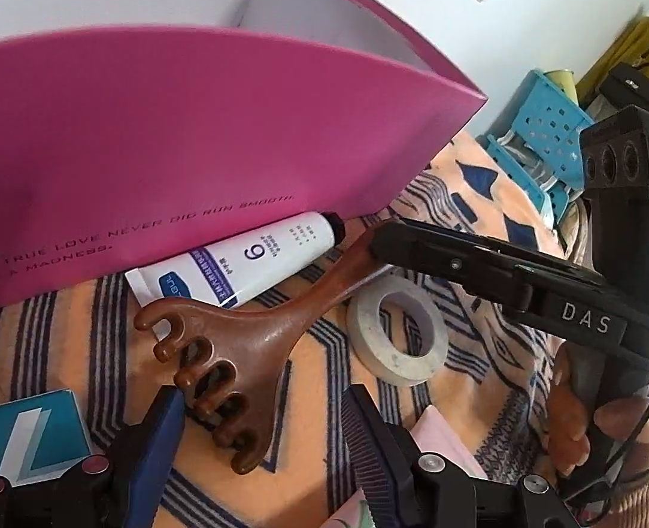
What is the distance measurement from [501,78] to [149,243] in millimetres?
791

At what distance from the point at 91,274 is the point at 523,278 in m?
0.16

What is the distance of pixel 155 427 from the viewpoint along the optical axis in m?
0.08

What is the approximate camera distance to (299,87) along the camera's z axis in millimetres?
102

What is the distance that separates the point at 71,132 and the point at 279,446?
0.12 m

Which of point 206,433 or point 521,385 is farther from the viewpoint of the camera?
point 521,385

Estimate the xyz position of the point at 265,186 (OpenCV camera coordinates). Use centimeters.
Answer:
(-2.2, -3.0, 14.1)

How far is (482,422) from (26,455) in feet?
0.69

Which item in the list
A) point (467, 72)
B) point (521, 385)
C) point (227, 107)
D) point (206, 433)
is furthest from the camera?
point (467, 72)

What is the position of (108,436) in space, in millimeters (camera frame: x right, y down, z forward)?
(-72, 58, 98)

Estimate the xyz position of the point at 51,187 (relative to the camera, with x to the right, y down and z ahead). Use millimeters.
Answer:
(-71, -23, 78)

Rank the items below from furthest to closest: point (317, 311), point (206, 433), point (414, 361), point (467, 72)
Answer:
point (467, 72), point (414, 361), point (317, 311), point (206, 433)

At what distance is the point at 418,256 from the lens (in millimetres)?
155

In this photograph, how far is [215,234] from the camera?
15.4cm

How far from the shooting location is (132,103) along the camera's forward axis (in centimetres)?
7.4

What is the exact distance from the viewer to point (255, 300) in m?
0.16

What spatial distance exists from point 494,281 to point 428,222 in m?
0.14

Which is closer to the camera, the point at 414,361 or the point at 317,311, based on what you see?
the point at 317,311

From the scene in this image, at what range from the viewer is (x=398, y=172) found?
0.20m

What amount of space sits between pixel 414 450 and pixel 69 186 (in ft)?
0.37

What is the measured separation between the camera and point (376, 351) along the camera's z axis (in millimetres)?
163

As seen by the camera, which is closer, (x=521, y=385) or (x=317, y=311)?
(x=317, y=311)

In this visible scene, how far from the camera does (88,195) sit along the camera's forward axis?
8.9 cm
